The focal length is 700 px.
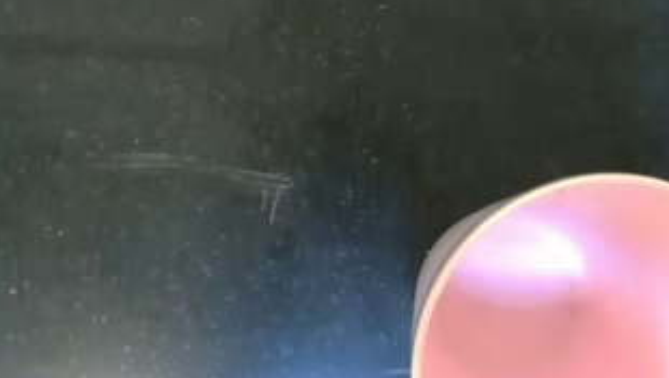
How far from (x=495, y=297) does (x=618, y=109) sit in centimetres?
7.0

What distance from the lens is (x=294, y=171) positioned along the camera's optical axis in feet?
0.669

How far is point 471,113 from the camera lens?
20.8 cm

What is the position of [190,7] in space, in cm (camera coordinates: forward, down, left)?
(20.1, -4.9, 3.8)

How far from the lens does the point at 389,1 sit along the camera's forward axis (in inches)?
8.11

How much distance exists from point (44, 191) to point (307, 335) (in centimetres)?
8.2

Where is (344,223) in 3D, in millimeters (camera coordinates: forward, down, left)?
(205, 10, -4)

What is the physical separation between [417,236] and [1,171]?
0.376 feet

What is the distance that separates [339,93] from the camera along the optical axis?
0.673 feet

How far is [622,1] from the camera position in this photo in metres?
0.211

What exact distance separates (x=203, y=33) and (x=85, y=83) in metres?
0.034

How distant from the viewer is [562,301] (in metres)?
0.202

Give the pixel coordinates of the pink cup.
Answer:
(605,363)

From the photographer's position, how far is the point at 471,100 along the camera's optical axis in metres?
0.208

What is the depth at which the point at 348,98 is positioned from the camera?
20.5cm
